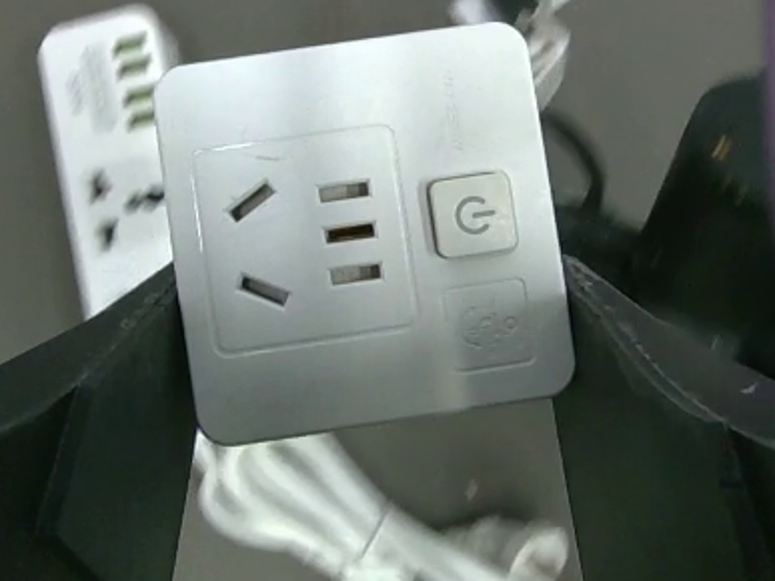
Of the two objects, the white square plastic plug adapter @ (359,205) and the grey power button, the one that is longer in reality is the white square plastic plug adapter.
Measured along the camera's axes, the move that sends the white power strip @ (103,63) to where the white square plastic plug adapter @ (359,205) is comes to 0.109 meters right, 0.051 meters down and 0.204 meters back.
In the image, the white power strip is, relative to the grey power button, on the left.
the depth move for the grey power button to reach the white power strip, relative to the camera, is farther
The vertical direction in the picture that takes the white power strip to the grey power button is down.
